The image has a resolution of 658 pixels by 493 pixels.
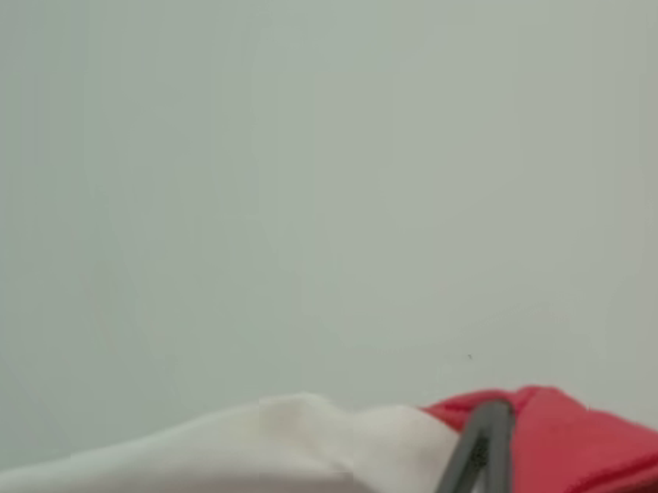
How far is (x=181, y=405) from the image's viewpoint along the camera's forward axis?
0.928 m

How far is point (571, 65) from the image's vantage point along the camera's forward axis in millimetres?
606

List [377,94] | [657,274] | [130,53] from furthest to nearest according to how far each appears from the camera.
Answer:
[130,53] → [377,94] → [657,274]

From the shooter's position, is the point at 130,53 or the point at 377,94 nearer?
the point at 377,94

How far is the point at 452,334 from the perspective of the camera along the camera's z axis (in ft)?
2.334

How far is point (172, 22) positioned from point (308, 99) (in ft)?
0.602

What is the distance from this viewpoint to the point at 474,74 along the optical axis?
66.4 cm

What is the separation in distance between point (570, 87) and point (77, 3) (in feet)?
1.899

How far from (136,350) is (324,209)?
1.108 feet

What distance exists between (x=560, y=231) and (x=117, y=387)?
60.2cm

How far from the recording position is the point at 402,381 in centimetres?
75.1

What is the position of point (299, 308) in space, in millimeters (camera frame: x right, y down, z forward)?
(-33, 68, 820)

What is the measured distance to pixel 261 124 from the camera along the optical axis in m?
0.821

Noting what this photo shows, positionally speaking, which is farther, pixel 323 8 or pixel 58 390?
pixel 58 390

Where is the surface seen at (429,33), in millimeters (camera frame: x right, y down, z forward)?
(90, -190, 689)

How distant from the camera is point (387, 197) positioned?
734 mm

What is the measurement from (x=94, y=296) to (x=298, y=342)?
1.012 ft

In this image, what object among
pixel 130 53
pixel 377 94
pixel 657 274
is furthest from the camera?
pixel 130 53

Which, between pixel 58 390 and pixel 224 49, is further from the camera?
pixel 58 390

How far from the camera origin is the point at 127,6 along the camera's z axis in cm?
90.2

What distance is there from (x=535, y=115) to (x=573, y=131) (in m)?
0.038

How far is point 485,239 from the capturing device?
2.219 ft

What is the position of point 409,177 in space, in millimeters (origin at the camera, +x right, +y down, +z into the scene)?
(75, -66, 716)
